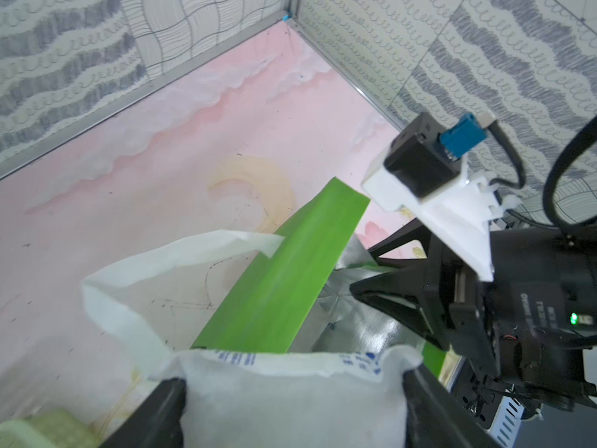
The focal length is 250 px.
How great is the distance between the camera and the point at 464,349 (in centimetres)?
17.4

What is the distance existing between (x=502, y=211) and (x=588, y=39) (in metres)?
0.406

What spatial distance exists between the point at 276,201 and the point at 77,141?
334mm

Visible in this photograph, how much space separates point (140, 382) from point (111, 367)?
4.3 centimetres

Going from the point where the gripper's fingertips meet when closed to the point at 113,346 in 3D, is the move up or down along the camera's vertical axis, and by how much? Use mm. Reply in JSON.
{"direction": "down", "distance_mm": 106}

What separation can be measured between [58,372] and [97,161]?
0.929ft

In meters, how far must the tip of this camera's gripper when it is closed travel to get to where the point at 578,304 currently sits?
0.157

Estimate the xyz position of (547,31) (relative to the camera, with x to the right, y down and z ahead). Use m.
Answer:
(0.365, -0.264, 0.363)

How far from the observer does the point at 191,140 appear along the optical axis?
17.58 inches

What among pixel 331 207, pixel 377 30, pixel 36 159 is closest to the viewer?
pixel 331 207

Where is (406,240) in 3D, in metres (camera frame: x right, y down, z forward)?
(0.087, 0.012, 0.205)

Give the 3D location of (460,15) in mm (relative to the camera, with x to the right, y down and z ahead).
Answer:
(280, -337, 427)

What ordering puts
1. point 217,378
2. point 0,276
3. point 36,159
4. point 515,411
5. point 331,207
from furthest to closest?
point 515,411, point 36,159, point 0,276, point 331,207, point 217,378

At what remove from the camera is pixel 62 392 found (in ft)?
1.034

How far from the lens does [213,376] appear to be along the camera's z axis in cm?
7.5

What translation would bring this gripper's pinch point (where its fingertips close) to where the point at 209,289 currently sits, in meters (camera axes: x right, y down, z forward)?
(-0.135, 0.044, 0.288)

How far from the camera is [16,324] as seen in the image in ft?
1.062

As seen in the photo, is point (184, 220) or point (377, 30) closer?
point (184, 220)

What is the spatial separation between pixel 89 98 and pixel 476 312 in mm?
557

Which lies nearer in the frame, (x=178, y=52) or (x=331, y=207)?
(x=331, y=207)

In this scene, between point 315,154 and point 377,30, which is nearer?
point 315,154

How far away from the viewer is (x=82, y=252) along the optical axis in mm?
363

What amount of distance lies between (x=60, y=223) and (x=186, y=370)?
43.0 cm

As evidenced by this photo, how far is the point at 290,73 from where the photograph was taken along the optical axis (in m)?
0.538

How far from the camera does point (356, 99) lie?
0.557m

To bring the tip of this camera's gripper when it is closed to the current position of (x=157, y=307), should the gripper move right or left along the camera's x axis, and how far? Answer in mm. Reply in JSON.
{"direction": "left", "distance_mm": 203}

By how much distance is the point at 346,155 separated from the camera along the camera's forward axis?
0.507m
